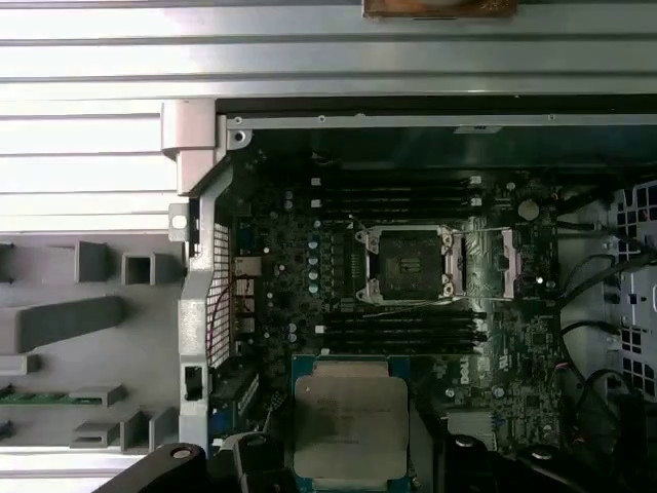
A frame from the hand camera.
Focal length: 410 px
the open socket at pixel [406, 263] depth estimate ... 38.7 cm
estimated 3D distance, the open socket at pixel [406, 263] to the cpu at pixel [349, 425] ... 25.1 cm
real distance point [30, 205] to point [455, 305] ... 43.6 cm
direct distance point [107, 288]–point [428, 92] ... 37.8 cm
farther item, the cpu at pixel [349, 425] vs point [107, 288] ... point [107, 288]
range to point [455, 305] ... 38.6 cm
